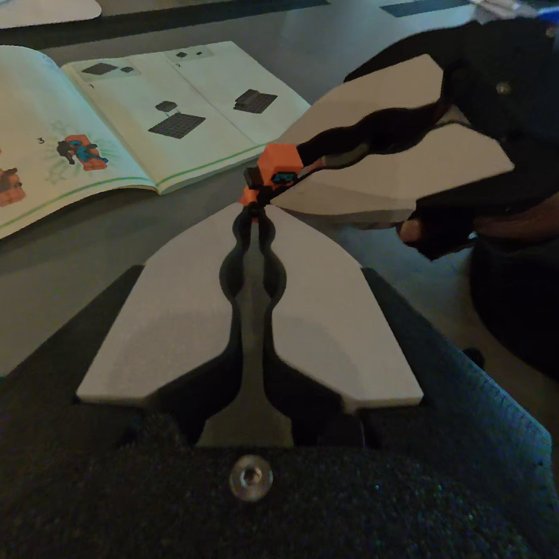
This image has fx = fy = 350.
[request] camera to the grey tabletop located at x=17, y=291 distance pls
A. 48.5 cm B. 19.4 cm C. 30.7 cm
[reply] B
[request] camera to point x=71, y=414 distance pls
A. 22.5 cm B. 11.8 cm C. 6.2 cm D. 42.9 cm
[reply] C
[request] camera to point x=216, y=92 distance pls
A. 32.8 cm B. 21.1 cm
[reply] A
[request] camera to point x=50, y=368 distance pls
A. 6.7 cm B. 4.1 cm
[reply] A
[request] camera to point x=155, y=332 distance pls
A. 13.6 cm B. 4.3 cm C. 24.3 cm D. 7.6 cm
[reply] D
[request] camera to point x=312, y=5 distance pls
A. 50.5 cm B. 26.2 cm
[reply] A
